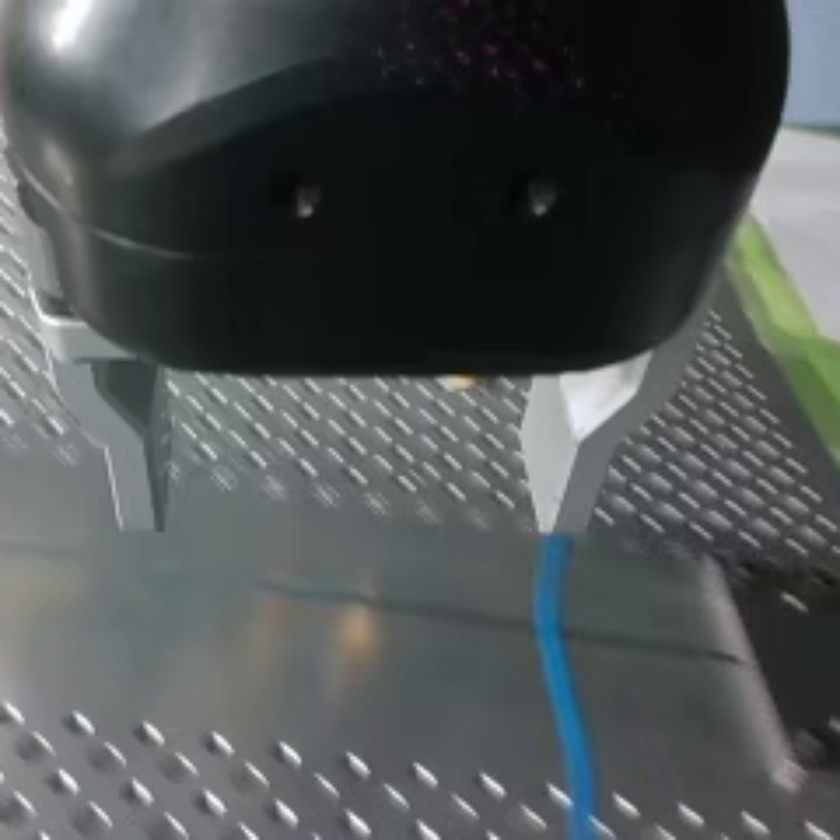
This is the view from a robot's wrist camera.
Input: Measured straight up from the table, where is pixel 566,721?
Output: It's 0 centimetres up.
